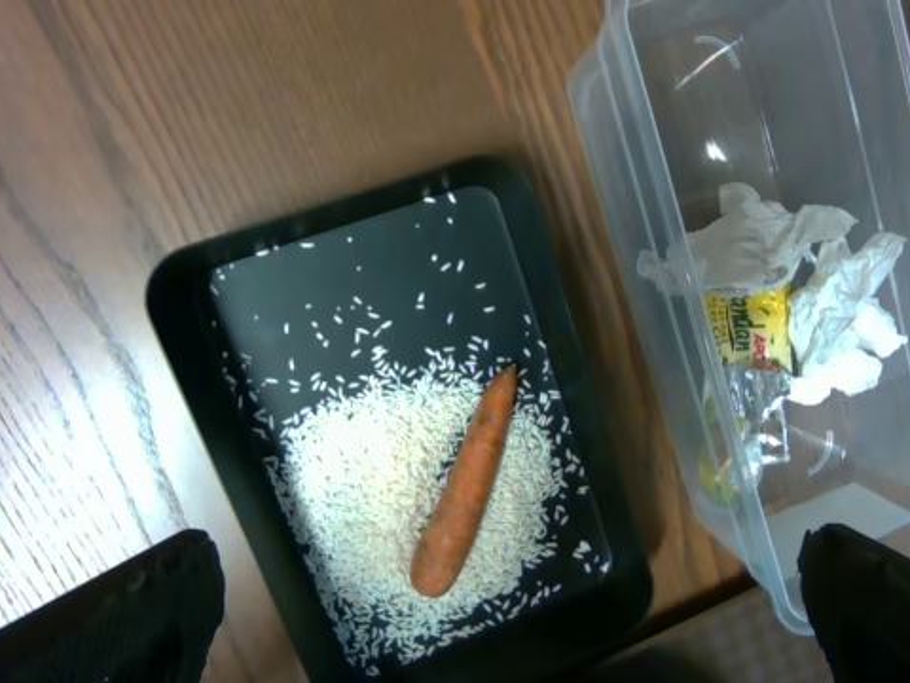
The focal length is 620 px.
What's the lateral misalignment of the black tray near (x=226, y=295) relative to the jaws? Measure in centimetres. Format: JSON Positive means left.
Answer: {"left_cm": 14.4}
Along the tool's pointing axis, how far past the tip is the black tray? Measure in centimetres. Format: JSON
Answer: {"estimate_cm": 22.4}
